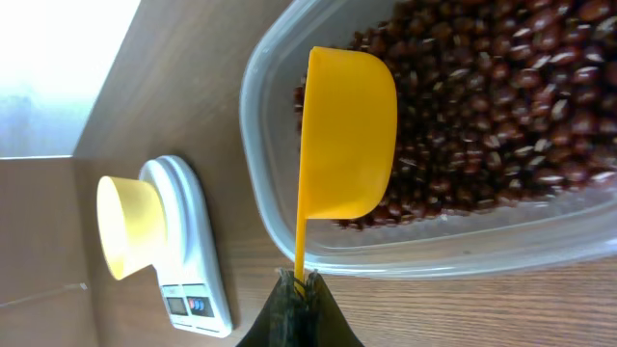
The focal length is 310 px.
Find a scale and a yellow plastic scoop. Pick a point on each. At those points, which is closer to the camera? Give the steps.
Scale: at (178, 252), depth ≈ 34.6 cm
Yellow plastic scoop: at (350, 94), depth ≈ 10.3 cm
Compare the depths: 10.3 < 34.6
Closer: yellow plastic scoop
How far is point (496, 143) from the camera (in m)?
0.115
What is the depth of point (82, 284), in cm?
95.7
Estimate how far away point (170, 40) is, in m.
0.411
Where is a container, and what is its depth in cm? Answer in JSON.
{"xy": [557, 231], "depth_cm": 7.8}
